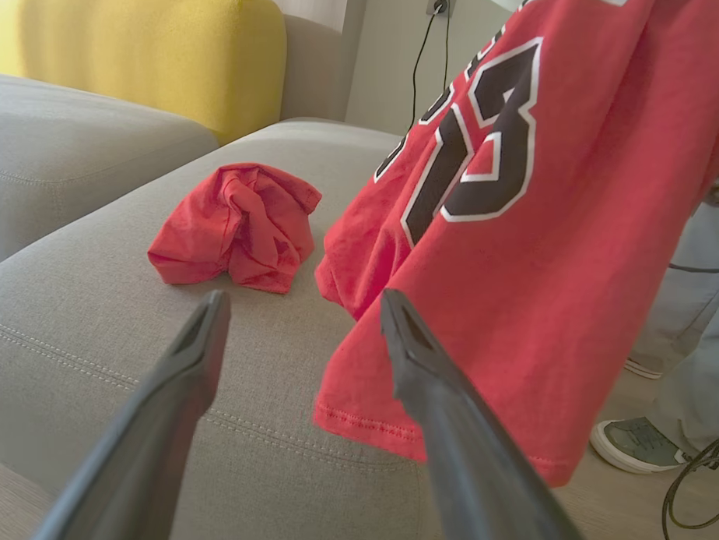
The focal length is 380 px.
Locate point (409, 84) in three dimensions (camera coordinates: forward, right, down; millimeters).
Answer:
(1320, 172, -642)

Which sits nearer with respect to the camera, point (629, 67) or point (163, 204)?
point (629, 67)

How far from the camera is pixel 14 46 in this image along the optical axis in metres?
1.025

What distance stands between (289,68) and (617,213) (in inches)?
48.57

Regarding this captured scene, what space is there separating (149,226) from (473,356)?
1.435 ft

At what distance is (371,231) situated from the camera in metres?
0.217

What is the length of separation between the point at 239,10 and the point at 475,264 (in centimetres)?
104.5

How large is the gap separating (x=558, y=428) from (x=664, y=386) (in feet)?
2.647

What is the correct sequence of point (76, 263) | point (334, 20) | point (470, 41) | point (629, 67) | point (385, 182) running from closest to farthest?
point (629, 67), point (385, 182), point (76, 263), point (334, 20), point (470, 41)

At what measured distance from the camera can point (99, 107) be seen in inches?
33.00

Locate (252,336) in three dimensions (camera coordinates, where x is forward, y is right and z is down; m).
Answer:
(0.359, -0.103, 0.063)

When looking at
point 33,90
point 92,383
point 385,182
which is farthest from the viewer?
point 33,90

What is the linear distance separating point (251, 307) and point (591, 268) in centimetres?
30.6

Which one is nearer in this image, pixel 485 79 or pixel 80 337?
pixel 485 79

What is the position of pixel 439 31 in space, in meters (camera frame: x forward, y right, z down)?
(1.232, 0.258, -0.772)

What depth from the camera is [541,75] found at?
0.481 feet

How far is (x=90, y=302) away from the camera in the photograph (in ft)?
1.161

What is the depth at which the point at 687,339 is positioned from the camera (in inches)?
34.18

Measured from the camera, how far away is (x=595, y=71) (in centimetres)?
14.5

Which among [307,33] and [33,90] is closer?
[33,90]

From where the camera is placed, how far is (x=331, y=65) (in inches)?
45.19

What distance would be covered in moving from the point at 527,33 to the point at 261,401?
0.307 meters

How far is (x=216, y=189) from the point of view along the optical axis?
0.339 meters
